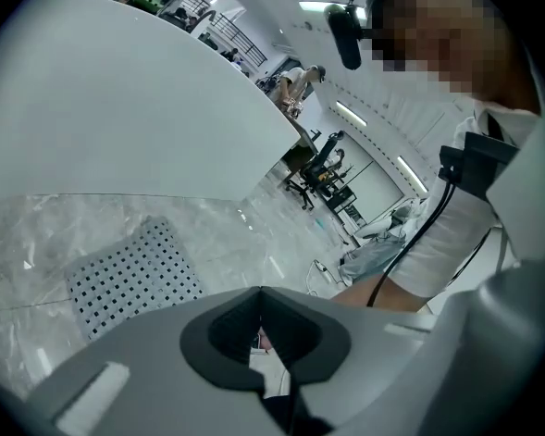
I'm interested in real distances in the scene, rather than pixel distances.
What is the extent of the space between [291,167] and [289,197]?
643 millimetres

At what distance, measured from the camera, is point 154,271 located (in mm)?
302

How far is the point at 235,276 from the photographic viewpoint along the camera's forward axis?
54.4 cm

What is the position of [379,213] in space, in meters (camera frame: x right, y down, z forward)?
(3.692, -0.170, 4.202)

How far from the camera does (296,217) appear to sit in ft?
5.272

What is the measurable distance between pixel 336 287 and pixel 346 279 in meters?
0.357

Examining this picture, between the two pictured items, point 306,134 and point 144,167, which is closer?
point 144,167

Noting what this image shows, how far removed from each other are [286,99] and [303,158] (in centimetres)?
91.5

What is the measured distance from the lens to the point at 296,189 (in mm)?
2150

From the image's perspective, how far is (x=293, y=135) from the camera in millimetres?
687

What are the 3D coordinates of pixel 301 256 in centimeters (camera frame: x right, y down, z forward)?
(22.8, 30.6, 107.3)

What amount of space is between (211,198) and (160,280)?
0.523m

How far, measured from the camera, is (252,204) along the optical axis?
3.426 feet

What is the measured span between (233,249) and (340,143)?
526.1cm

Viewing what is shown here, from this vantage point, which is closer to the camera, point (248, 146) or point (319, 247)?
point (248, 146)

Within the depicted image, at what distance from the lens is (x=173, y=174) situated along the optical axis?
46.2 centimetres

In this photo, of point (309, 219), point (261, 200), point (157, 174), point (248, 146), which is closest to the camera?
point (157, 174)

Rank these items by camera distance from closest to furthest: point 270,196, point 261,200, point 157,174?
point 157,174 → point 261,200 → point 270,196

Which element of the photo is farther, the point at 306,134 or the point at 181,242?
the point at 306,134

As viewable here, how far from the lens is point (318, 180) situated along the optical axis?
78.23 inches

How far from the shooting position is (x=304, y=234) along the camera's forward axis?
1.444 metres

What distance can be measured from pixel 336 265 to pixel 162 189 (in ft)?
5.887

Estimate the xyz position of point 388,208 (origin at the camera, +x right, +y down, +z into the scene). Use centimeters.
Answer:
(394.8, -32.6, 405.9)
